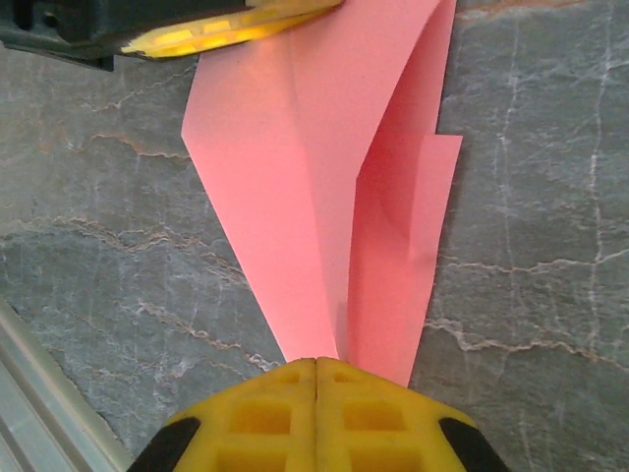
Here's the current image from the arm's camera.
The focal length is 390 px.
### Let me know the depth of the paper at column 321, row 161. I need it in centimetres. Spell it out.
twelve centimetres

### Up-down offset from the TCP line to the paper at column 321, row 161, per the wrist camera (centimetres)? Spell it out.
up four centimetres

